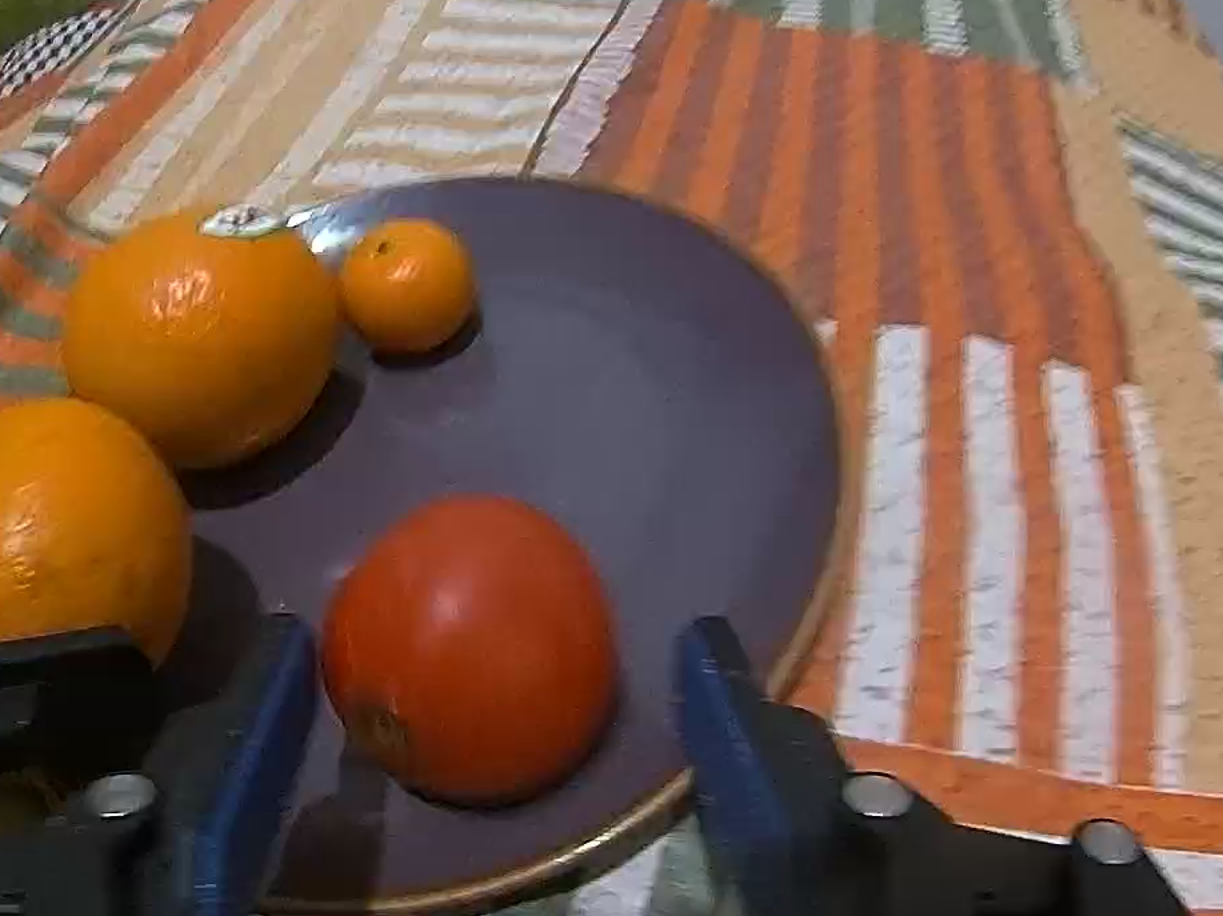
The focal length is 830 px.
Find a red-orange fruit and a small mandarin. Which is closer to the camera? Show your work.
Red-orange fruit: at (470, 647), depth ~ 11.2 cm
Small mandarin: at (408, 284), depth ~ 19.5 cm
Depths: 11.2 < 19.5
Answer: red-orange fruit
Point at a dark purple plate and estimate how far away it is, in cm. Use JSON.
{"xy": [647, 383], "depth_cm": 18.1}
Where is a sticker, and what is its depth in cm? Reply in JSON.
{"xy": [244, 220], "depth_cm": 17.3}
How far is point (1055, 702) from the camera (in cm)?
12.4
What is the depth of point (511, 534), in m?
0.121
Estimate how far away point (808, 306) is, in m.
0.201
